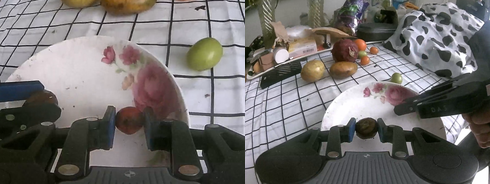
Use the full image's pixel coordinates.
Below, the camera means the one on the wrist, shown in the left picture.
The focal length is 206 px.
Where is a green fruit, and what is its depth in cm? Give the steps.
Position in the image: (204, 54)
Opposite edges: (194, 43), (213, 66)
Size in the image = √((213 − 194)² + (66 − 43)²) = 30 px
Real size ≈ 2.8 cm
Distance = focal length × real size ÷ size in the image = 206 × 2.8 ÷ 30 = 19.2 cm
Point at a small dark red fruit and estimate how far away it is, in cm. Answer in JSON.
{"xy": [129, 120], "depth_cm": 12.7}
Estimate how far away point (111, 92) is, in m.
0.196
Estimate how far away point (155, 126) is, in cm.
9.7
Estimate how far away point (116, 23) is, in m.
0.267
